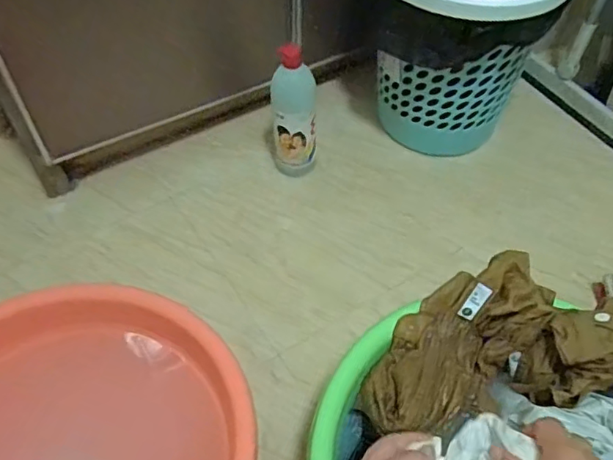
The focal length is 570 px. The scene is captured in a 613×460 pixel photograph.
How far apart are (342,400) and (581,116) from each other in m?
0.654

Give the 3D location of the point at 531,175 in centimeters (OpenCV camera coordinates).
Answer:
(34.0, -8.0, 83.2)

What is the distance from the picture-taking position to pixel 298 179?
0.813m

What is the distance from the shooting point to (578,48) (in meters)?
0.885

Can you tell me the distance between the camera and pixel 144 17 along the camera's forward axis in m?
0.761

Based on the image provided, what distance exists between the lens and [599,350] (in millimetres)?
477

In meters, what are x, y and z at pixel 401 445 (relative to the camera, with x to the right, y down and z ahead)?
(0.073, 0.163, 0.416)

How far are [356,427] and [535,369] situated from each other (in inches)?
6.93

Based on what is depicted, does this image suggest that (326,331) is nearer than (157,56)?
Yes

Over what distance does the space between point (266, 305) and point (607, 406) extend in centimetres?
39.6

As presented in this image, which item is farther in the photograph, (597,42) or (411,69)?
(597,42)

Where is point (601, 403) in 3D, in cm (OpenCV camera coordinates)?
(26.3, 15.4, 47.9)

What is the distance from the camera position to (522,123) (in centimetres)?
90.5

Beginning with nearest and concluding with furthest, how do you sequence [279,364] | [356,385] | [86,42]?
[356,385], [279,364], [86,42]

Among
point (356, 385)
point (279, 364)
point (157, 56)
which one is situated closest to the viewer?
point (356, 385)

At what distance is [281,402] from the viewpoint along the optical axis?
63.7cm

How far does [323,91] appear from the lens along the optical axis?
0.933m

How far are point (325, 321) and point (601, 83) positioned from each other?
0.600 meters

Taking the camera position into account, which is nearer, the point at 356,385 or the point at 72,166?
the point at 356,385

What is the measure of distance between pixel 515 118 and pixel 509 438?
61.5 centimetres

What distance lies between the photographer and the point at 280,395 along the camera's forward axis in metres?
0.641

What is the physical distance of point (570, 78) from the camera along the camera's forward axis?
2.970 feet

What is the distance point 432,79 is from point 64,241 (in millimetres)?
528
